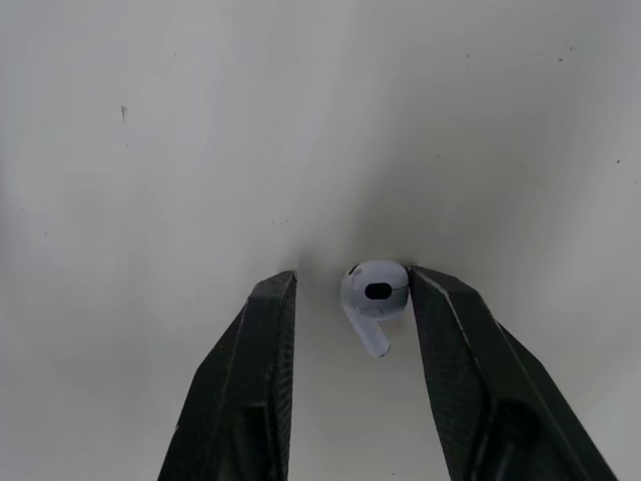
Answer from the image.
Tell me the distance from the camera to pixel (254, 82).
I'd estimate 9.0 cm.
Quick sanity check: pixel (367, 35) more than 20 cm out from the camera? Write 1 for yes and 0 for no.
0
How far away from the viewer does pixel (361, 293) sit?
I'd estimate 10.4 cm.
Check whether the distance from the camera to the earbud located at (376, 292) is below 25 cm. Write 1 for yes and 0 for no.
1
Pixel (418, 156) is how far from the camera?
9.4 cm or so.
depth from camera for pixel (443, 232)
Depth: 10.1 cm.
I want to know how far pixel (298, 118) is from the camera.
Approximately 9.3 cm.
